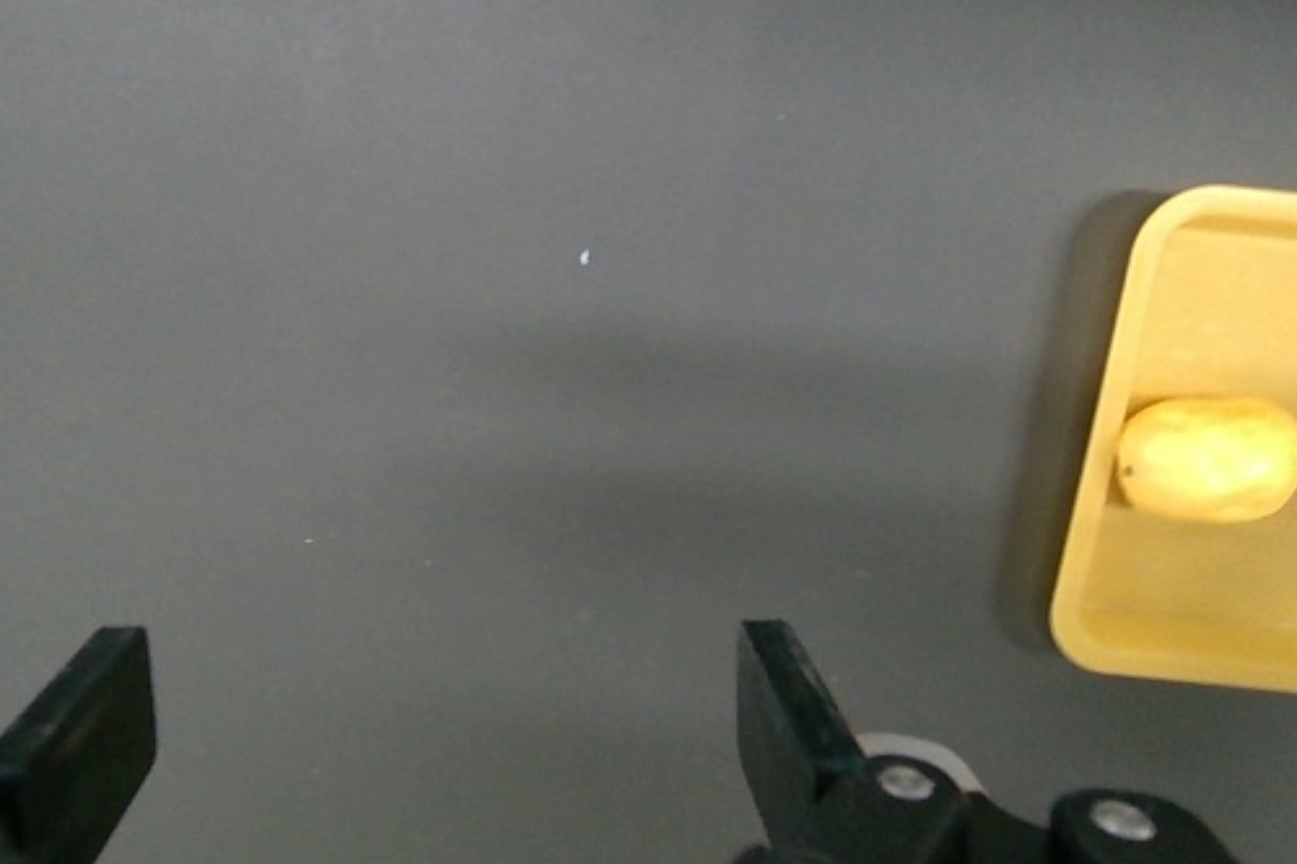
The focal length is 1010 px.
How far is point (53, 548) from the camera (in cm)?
56.3
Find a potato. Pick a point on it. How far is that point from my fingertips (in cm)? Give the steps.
Where the fingertips would meet: pixel (448, 689), depth ≈ 16.4 cm
Potato: pixel (1215, 460), depth ≈ 49.2 cm
Ahead = object depth - fingertip depth = 49.2 - 16.4 = 32.8 cm
Right of the fingertips ≈ 35.8 cm
Down from the fingertips ≈ 1.2 cm
Total distance = sqrt(ahead^2 + right^2 + down^2) = sqrt(32.8^2 + 35.8^2 + 1.2^2) = 48.6 cm
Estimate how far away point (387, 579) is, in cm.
56.3
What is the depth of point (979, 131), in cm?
50.9
